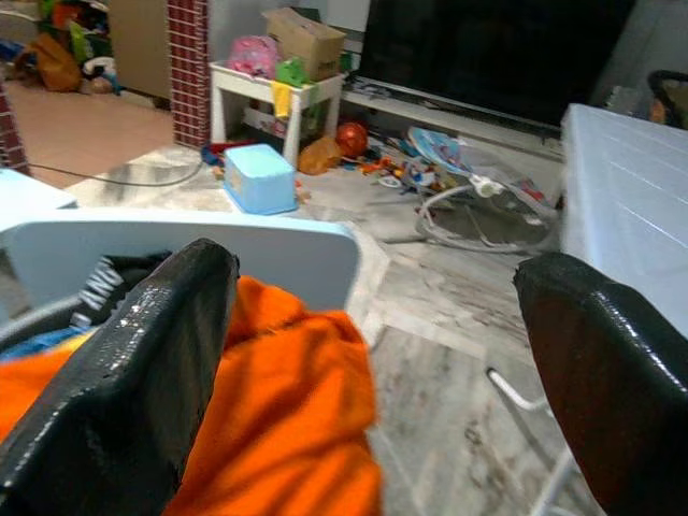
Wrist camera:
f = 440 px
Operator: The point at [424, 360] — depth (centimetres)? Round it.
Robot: 124 centimetres
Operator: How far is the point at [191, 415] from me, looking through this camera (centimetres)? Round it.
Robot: 8 centimetres
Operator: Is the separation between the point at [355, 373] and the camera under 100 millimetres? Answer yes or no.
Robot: No
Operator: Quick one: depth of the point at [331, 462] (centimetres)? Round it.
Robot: 27 centimetres
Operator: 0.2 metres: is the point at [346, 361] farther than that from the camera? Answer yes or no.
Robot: Yes
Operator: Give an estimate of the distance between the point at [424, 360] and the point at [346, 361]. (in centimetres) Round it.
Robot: 97 centimetres
